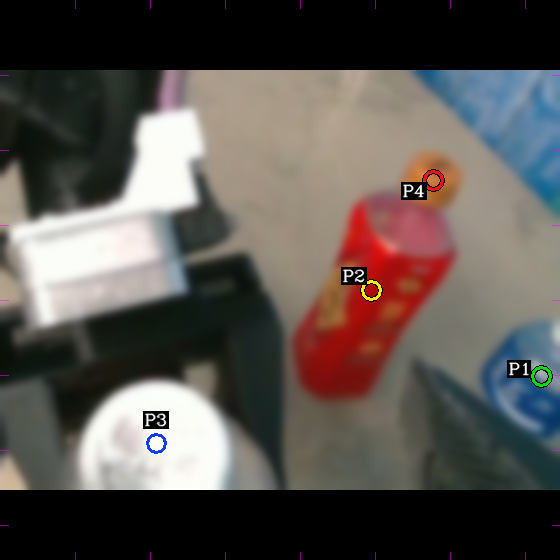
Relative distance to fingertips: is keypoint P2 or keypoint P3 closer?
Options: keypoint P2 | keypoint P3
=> keypoint P3
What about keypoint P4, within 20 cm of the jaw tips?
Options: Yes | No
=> No
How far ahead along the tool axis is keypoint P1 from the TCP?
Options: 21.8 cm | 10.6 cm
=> 21.8 cm
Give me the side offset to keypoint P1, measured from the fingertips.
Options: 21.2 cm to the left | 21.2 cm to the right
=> 21.2 cm to the right
